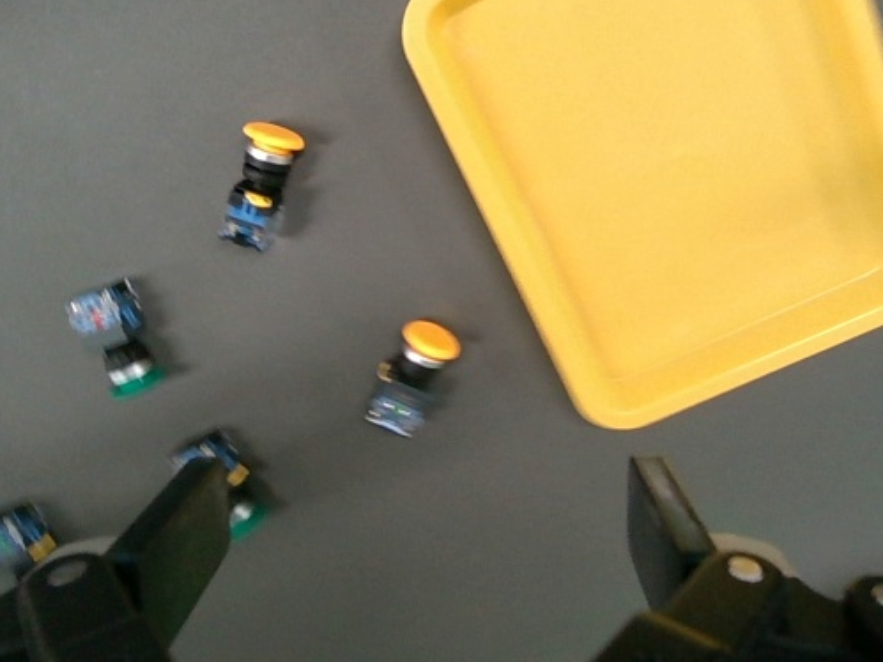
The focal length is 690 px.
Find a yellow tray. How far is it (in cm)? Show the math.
Location: (657, 76)
Edges: (489, 225), (882, 38)
Apparent size = sqrt((882 - 489)^2 + (225 - 38)^2) = 435 px
Real size ≈ 26.9 cm
Depth = focal length * real size / apparent size = 690 * 26.9 / 435 = 42.7 cm
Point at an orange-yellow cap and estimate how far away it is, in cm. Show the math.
Location: (425, 335)
Edges: (404, 326), (459, 354)
Apparent size = sqrt((459 - 404)^2 + (354 - 326)^2) = 62 px
Real size ≈ 4.4 cm
Depth = focal length * real size / apparent size = 690 * 4.4 / 62 = 49.0 cm
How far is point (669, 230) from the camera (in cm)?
47.6
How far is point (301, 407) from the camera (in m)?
0.518
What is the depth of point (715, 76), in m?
0.448
